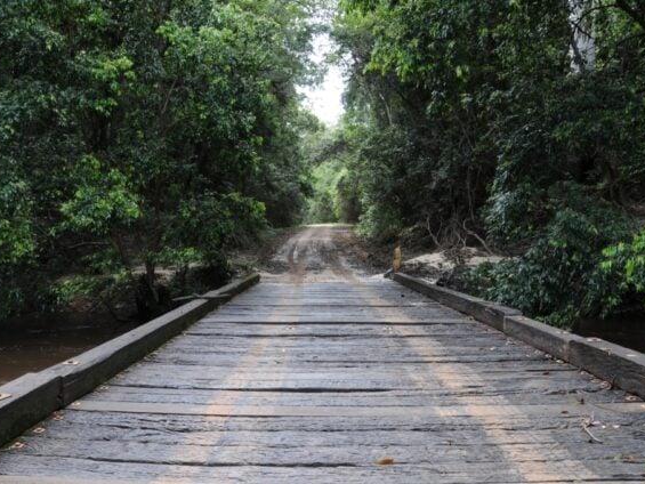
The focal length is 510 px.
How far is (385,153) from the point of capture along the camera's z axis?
65.1 feet

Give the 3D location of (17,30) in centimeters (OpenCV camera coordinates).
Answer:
(-484, -336, 803)

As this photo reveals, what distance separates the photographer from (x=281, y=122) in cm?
2142

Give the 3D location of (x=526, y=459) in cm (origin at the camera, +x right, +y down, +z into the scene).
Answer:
(99, 106, 252)

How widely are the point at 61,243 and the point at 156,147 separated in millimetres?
3203

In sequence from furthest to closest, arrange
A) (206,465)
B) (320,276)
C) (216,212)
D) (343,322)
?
(320,276) > (216,212) > (343,322) > (206,465)

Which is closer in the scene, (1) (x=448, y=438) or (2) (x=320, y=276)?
(1) (x=448, y=438)

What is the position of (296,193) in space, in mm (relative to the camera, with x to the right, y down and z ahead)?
(-1572, -2892, 30504)

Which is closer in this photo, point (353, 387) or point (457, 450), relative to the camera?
point (457, 450)

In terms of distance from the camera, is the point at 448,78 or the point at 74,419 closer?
the point at 74,419

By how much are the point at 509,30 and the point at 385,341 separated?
5.39m

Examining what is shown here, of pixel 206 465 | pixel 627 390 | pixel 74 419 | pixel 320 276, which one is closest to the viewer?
pixel 206 465

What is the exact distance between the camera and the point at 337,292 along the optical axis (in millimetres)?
10212

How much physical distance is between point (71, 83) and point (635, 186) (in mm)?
12278

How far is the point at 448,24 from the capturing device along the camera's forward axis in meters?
7.08

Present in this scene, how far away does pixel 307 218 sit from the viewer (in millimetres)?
63568

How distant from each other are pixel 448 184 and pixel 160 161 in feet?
34.6

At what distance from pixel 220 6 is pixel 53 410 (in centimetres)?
1034

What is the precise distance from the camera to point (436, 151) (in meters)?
18.4

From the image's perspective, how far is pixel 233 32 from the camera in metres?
10.7

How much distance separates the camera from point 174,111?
435 inches

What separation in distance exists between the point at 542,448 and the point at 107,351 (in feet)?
10.0

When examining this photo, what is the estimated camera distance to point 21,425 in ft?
8.89
